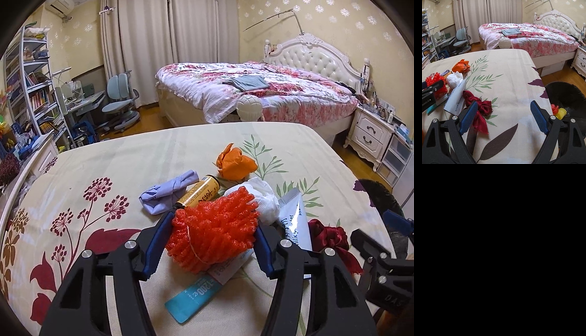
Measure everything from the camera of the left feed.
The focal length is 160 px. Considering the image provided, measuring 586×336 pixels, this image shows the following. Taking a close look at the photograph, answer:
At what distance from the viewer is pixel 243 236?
85 mm

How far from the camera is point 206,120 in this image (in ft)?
1.960

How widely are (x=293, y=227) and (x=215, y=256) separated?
0.239ft

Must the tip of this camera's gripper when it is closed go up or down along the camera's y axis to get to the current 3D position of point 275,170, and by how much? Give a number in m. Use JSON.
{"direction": "up", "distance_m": 0.039}

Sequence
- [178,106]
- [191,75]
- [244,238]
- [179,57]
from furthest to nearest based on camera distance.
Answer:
[179,57] → [178,106] → [191,75] → [244,238]

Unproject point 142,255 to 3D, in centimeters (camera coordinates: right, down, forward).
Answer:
(-3.2, 4.1, 6.6)

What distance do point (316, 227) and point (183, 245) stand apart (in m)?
0.119

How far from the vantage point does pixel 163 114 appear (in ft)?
6.781

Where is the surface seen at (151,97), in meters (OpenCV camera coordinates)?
(-0.976, -1.322, 2.391)

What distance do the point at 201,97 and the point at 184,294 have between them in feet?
2.178

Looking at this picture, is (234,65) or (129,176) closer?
(129,176)

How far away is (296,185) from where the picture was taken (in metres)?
0.190

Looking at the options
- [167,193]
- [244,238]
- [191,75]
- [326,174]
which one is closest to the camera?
[244,238]

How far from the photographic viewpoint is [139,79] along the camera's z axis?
6.858 feet

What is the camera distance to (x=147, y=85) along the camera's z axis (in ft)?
7.296

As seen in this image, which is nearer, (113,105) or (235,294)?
(235,294)

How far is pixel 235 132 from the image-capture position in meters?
0.302

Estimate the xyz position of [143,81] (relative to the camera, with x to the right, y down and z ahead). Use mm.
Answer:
(-1053, -1520, 2149)

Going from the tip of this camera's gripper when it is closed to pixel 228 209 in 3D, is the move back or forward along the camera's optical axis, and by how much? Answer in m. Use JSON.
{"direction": "back", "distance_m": 0.034}

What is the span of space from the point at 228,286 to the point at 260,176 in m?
0.144

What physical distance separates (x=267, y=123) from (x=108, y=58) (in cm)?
267.6

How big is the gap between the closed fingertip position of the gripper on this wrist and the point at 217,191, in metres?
0.050

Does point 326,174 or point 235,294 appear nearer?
point 235,294

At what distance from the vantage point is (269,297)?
9.7 cm

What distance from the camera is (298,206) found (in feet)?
0.421

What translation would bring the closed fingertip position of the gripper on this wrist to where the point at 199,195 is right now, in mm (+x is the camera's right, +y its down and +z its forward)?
(-8, -13, 33)

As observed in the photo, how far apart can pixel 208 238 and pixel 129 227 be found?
11.6 cm
